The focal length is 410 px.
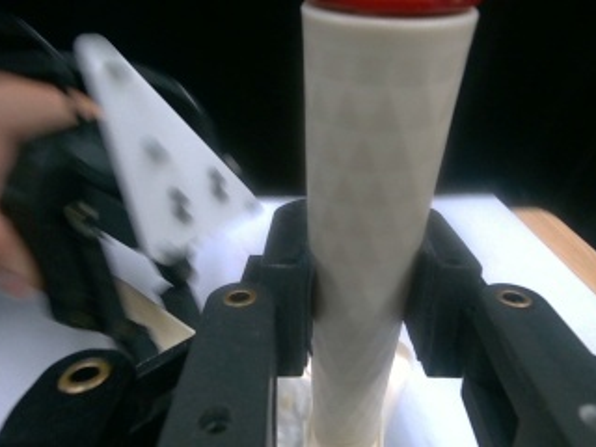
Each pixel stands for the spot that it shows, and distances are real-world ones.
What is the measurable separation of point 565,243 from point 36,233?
0.50 metres

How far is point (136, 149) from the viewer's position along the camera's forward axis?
13.5cm

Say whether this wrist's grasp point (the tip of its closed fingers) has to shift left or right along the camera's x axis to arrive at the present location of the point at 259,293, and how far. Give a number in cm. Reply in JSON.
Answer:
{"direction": "left", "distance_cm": 2.2}

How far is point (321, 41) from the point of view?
0.06 meters

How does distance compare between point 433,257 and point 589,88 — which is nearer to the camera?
point 433,257

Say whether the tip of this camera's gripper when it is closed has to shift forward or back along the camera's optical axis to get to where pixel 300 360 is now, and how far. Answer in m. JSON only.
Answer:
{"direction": "back", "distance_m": 0.029}

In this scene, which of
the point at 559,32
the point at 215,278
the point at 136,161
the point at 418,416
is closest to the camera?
the point at 136,161

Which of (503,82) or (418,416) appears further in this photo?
(503,82)

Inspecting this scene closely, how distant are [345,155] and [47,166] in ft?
0.45

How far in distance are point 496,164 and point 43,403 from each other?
1.43 meters

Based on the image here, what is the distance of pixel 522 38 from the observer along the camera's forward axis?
1.02 metres

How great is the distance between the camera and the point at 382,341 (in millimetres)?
94

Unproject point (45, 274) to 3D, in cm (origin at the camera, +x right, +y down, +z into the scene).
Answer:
(-10.2, 2.1, 17.0)

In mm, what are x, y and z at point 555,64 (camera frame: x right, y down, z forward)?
(721, -445, 1082)

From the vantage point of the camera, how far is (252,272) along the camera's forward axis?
8.5 cm

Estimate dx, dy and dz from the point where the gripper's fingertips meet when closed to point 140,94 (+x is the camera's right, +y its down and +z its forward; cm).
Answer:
(-6.5, -4.8, 1.9)

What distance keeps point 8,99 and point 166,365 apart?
0.550ft

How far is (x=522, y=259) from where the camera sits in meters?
0.38

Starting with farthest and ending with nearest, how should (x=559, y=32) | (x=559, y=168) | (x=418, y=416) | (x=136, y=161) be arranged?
(x=559, y=168), (x=559, y=32), (x=418, y=416), (x=136, y=161)

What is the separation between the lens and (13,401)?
0.22 meters

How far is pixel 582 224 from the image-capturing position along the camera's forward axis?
1177mm

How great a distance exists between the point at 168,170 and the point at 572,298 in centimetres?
36.6

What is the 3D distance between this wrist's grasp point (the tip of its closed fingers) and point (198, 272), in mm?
213

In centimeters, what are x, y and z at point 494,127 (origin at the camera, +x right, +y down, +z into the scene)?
(59.9, -29.2, 119.6)

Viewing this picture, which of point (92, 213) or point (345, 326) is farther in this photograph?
point (92, 213)

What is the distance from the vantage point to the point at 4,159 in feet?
0.56

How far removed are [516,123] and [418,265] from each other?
1323mm
